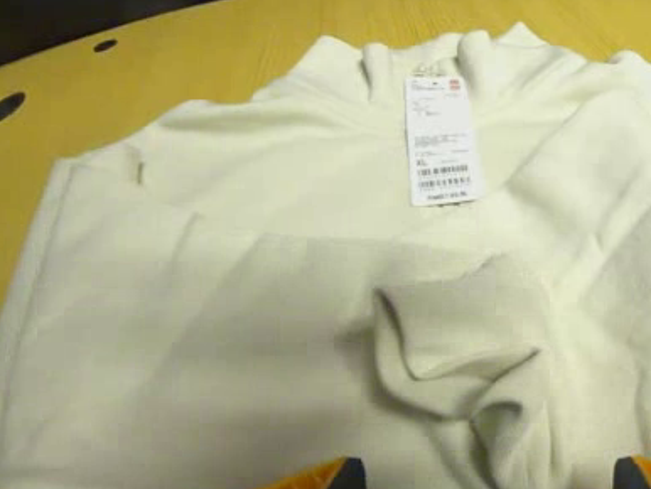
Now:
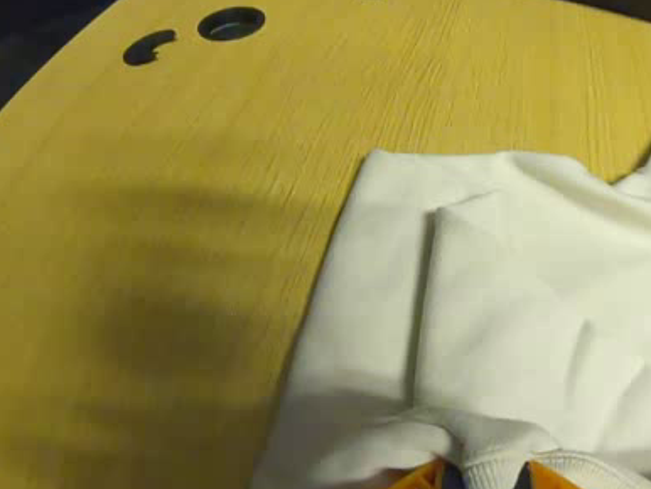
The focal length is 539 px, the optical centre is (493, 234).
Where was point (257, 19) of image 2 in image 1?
[20, 99]
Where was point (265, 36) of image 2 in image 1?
[24, 108]
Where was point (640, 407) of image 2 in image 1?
[245, 276]
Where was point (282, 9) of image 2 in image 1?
[38, 84]
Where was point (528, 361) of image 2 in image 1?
[142, 247]
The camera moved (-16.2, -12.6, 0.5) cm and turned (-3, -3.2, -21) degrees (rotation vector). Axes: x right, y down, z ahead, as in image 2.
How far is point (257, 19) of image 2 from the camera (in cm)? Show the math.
Match in image 1: (20, 99)
Lens distortion: too large to triangulate
Estimated depth: about 37.8 cm
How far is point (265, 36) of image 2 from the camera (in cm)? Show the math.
Match in image 1: (24, 108)
Lens distortion: too large to triangulate
Estimated depth: about 36.6 cm
